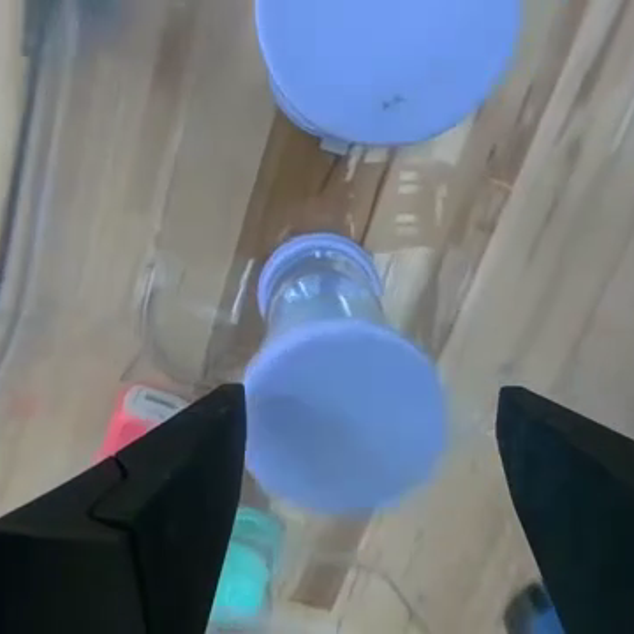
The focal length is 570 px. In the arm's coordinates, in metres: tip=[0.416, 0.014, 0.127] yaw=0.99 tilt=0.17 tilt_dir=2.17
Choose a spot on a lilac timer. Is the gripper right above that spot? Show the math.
Lilac timer: at (342, 414)
Where the gripper would land: (366, 409)
Gap right in the image ≈ -0.004 m
Gap up in the image ≈ -0.001 m
Image right, in the arm's axes = (cos(yaw), sin(yaw)) = (cos(0.99), sin(0.99)) = (0.549, 0.836)
Image up, in the arm's axes = (-sin(yaw), cos(yaw)) = (-0.836, 0.549)
Move = gap right × image right + gap up × image up = -0.004 × (0.549, 0.836) + (-0.001) × (-0.836, 0.549) = (-0.001, -0.004) m
Goal = tip + move = (0.416, 0.014) + (-0.001, -0.004) = (0.415, 0.010) m
Length of the move = √((-0.001)² + (-0.004)²) = 0.004 m
Lined up (within 0.02 m)? 0.004 < 0.02, so yes
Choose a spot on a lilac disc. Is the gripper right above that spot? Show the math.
Lilac disc: at (386, 62)
Where the gripper would land: (366, 409)
Gap right in the image ≈ 0.002 m
Gap up in the image ≈ 0.065 m
Image right, in the arm's axes = (cos(yaw), sin(yaw)) = (cos(0.99), sin(0.99)) = (0.549, 0.836)
Image up, in the arm's axes = (-sin(yaw), cos(yaw)) = (-0.836, 0.549)
Move = gap right × image right + gap up × image up = 0.002 × (0.549, 0.836) + 0.065 × (-0.836, 0.549) = (-0.053, 0.037) m
Goal = tip + move = (0.416, 0.014) + (-0.053, 0.037) = (0.363, 0.051) m
Length of the move = √((-0.053)² + 0.037²) = 0.065 m
Lined up (within 0.02 m)? 0.065 ≥ 0.02, so no
